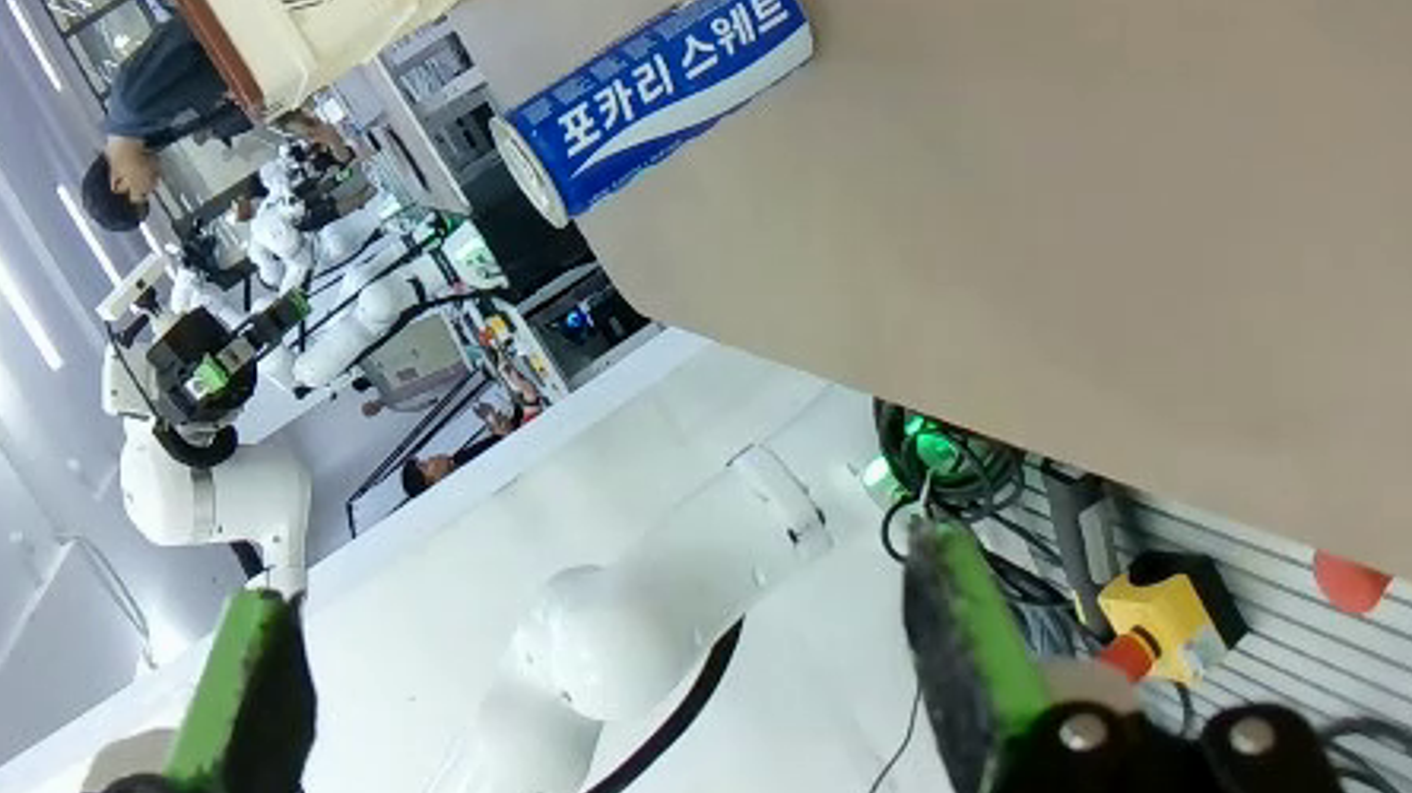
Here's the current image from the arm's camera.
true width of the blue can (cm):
5
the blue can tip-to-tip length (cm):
14
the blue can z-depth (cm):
46
